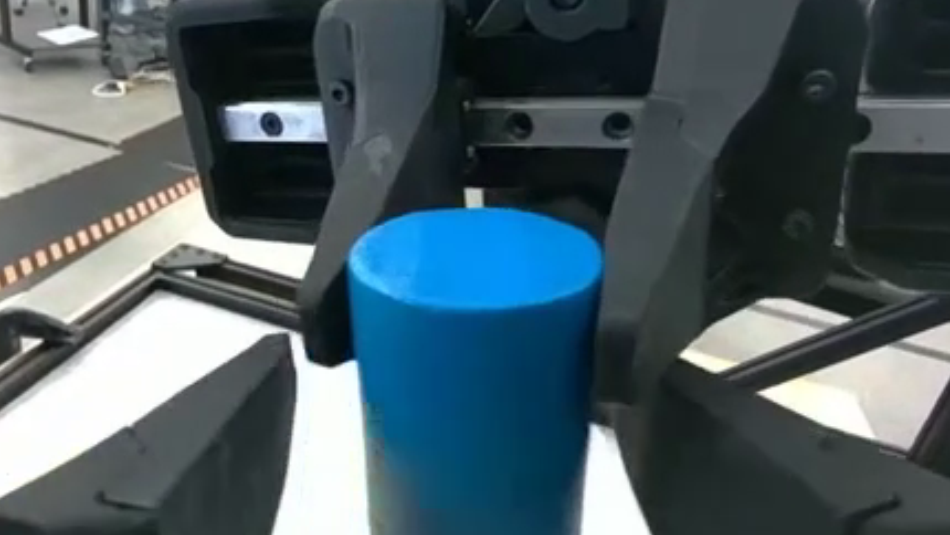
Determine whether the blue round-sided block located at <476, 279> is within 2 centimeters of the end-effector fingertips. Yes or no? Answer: No
